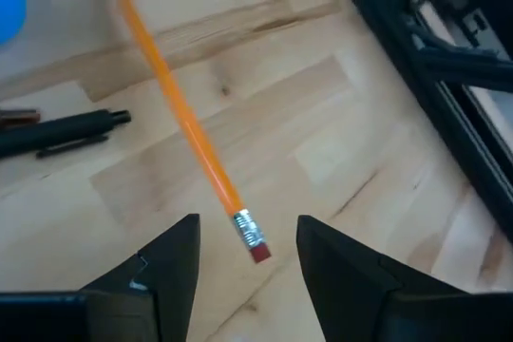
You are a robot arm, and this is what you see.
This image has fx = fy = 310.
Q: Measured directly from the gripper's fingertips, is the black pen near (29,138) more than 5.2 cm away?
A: yes
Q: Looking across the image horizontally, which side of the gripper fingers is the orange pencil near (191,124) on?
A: left
